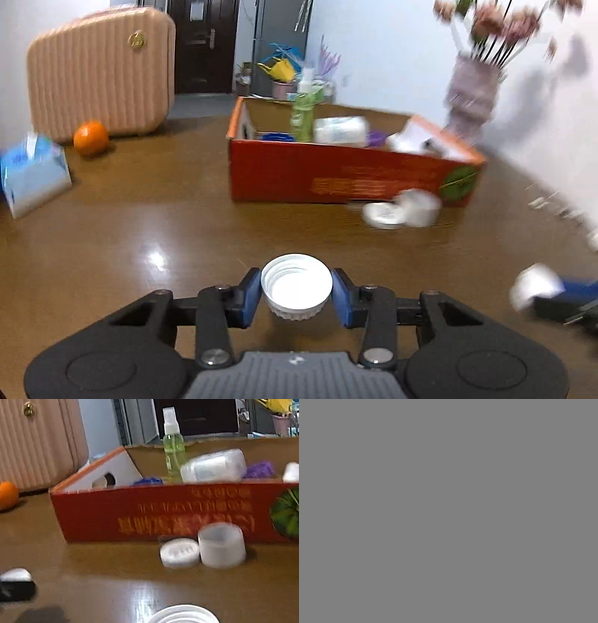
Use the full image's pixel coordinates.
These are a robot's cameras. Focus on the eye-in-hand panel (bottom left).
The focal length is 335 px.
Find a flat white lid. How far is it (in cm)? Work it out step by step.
Location: (179, 552)
Edge pixels: (160, 555), (199, 551)
Span in the image = √((199 − 160)² + (555 − 551)²) = 39 px
Physical span ≈ 4.0 cm
Depth = focal length × physical span ÷ span in the image = 335 × 4.0 ÷ 39 = 34.4 cm
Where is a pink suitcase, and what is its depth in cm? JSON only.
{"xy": [15, 434], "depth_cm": 58.4}
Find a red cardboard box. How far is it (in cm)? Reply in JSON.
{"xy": [198, 515], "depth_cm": 34.5}
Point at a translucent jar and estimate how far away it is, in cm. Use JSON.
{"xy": [222, 545], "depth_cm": 31.1}
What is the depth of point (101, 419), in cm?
311.1
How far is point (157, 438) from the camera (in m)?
4.769
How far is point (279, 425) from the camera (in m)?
2.571
